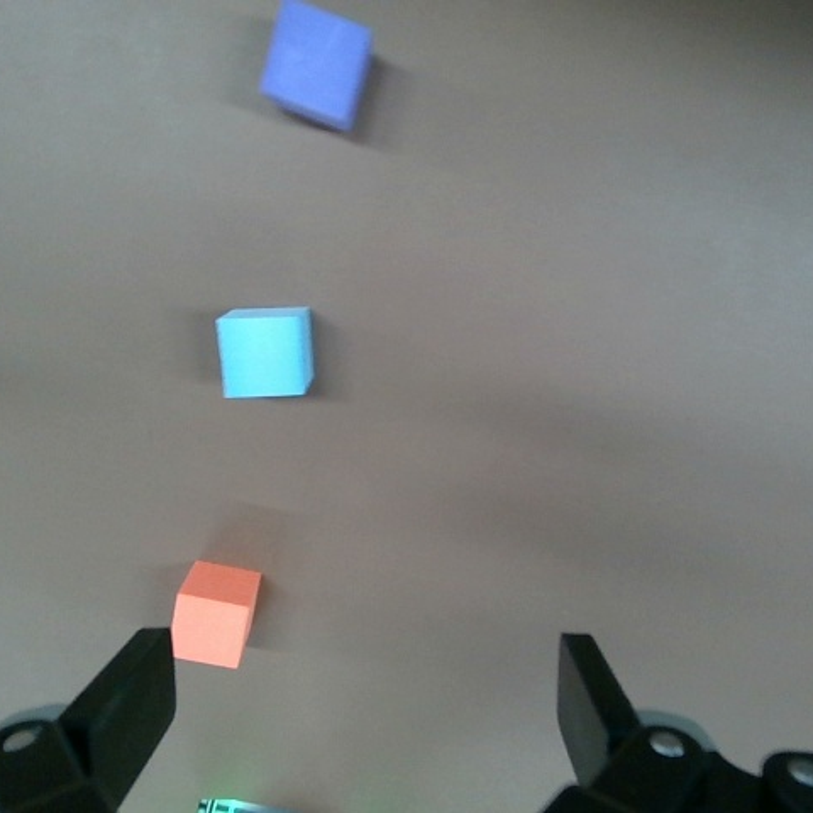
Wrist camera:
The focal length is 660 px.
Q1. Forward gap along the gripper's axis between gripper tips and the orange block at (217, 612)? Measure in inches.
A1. 14.7 in.

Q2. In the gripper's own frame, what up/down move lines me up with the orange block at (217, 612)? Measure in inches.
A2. Down by 6.1 in.

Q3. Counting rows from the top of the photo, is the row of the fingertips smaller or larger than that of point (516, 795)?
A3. Smaller.

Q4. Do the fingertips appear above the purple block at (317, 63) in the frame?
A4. No.

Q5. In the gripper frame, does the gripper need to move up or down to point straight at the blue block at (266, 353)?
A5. Up.

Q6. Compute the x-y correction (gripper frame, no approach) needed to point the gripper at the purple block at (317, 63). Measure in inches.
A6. Left by 2.1 in, up by 10.2 in.

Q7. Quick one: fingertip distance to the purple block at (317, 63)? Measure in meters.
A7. 0.404 m.

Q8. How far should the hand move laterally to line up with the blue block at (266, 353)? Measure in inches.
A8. Left by 3.8 in.

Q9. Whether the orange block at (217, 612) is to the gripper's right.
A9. No.

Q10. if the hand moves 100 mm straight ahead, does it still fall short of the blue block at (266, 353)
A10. Yes.

